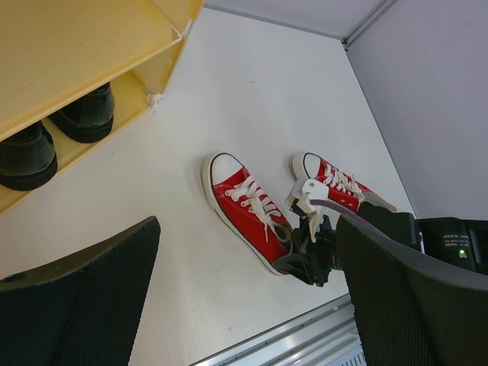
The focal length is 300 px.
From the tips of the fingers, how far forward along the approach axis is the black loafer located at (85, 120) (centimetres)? 25.0 centimetres.
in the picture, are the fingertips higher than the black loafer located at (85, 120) No.
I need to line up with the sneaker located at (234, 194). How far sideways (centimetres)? Left: 2.1 centimetres.
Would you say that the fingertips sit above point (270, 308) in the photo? Yes.
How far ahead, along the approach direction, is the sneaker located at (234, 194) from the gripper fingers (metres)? 0.227 metres.
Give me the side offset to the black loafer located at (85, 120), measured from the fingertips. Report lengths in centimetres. Left: 22.3 centimetres.
